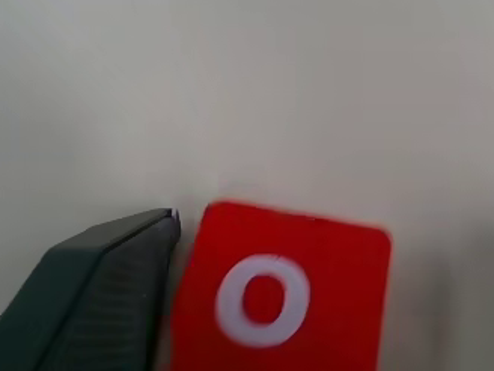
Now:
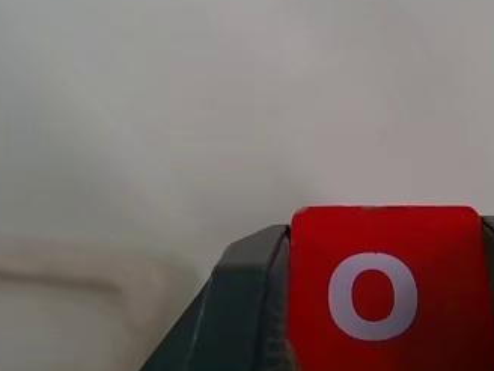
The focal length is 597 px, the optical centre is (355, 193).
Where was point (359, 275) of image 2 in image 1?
moved
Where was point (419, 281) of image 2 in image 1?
moved
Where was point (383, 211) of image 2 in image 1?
moved
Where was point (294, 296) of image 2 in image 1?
on the gripper
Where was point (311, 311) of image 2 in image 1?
on the gripper
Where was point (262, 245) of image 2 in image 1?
on the gripper
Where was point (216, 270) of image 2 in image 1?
on the gripper
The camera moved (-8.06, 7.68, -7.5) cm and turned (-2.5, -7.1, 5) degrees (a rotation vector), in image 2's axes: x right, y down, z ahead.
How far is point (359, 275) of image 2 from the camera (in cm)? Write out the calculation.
In image 1: it moved, so can't triangulate
Depth ≈ 9.5 cm
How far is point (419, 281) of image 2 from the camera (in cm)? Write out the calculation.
In image 1: it moved, so can't triangulate
Depth ≈ 9.4 cm
